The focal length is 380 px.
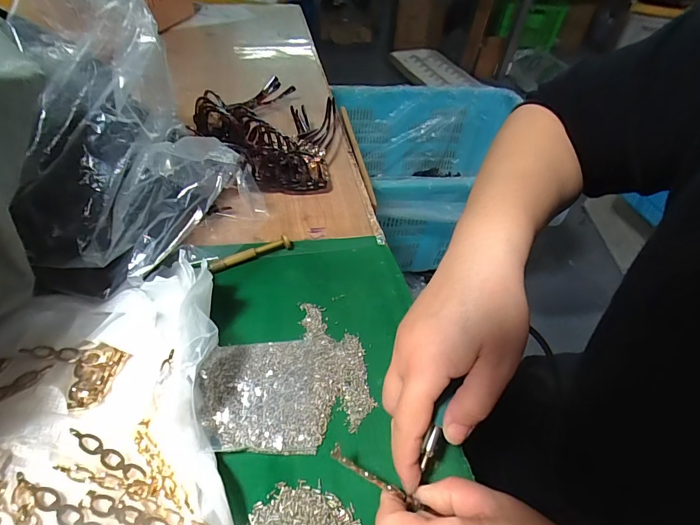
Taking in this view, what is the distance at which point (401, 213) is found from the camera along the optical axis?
2.726ft

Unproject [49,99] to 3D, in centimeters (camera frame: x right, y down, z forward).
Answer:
(-22.3, -12.1, 28.4)

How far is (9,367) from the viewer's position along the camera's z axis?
0.808 ft

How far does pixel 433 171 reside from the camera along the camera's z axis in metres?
1.293

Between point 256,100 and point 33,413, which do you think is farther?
point 256,100

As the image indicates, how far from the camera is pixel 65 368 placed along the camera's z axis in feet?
0.817

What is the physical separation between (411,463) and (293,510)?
7.9 centimetres

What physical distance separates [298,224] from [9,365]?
0.847 ft

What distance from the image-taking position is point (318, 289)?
0.351 metres

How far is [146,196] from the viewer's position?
0.863 feet

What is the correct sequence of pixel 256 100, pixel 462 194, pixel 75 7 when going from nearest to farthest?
pixel 75 7, pixel 256 100, pixel 462 194

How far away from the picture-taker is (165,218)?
0.873 ft

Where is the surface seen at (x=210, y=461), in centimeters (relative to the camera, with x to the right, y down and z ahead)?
(-8.6, 12.2, 23.5)

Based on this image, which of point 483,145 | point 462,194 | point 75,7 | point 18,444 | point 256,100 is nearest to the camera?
point 18,444

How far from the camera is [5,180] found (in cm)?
22.8

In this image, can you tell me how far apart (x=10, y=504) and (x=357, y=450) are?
19.0 cm

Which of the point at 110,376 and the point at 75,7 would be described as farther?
the point at 75,7

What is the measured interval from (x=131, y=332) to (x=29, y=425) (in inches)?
2.82

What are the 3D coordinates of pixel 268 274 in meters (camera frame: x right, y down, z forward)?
(-0.077, 0.011, 0.359)

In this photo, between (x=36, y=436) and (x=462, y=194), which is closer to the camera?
(x=36, y=436)

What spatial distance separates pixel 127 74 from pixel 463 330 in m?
0.341

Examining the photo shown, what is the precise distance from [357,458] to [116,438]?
15.2cm

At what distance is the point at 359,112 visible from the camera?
3.713ft
